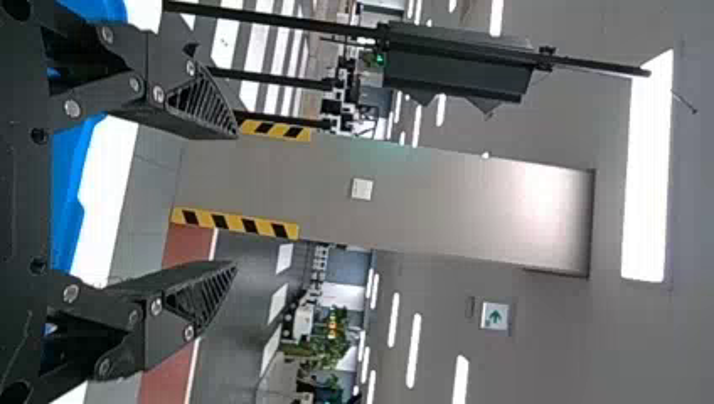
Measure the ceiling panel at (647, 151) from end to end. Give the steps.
Physical size ~ 123.3 cm
Endpoints: (642, 279), (651, 59)
Size in pixels = sqrt((651 - 642)**2 + (279 - 59)**2) = 220 px
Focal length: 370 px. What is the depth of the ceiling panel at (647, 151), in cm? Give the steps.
Distance from the camera = focal length * physical size / size in pixels = 370 * 123.3 / 220 = 207.4 cm
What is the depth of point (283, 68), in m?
4.744
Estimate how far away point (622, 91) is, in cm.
225.1
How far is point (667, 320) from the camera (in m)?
1.748
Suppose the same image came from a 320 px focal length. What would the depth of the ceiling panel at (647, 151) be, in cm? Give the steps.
Distance from the camera = focal length * physical size / size in pixels = 320 * 123.3 / 220 = 179.3 cm
